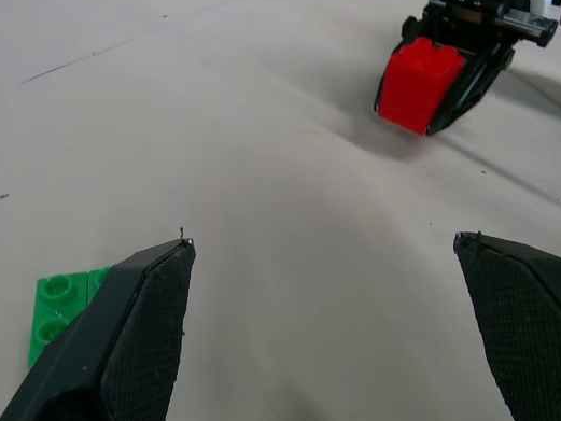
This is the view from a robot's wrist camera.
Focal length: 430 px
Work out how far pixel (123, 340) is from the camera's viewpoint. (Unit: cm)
6.2
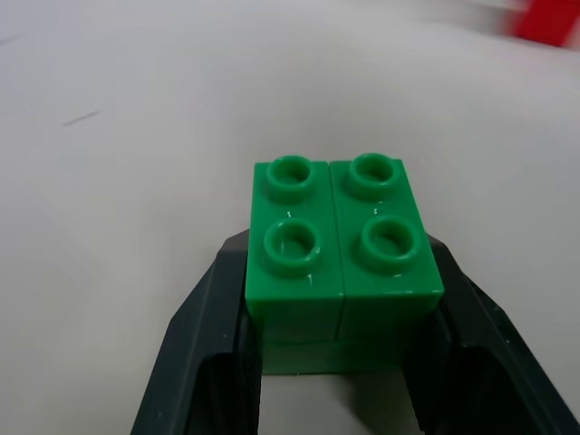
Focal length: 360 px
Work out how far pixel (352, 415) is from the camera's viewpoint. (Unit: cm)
7.7
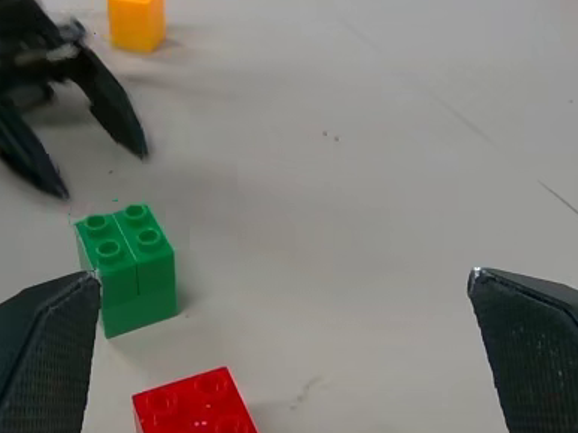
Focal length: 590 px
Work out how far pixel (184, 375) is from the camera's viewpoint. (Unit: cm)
21.1
